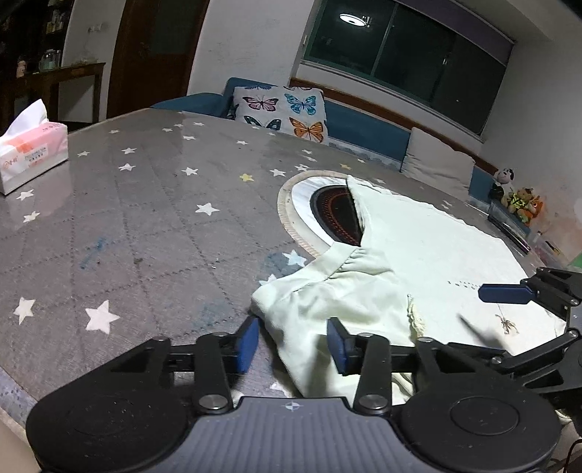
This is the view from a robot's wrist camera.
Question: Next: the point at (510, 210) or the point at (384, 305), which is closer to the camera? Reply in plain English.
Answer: The nearer one is the point at (384, 305).

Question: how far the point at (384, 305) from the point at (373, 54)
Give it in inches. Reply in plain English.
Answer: That's roughly 111.8 in.

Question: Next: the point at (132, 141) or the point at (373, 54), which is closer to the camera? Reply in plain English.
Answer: Going with the point at (132, 141).

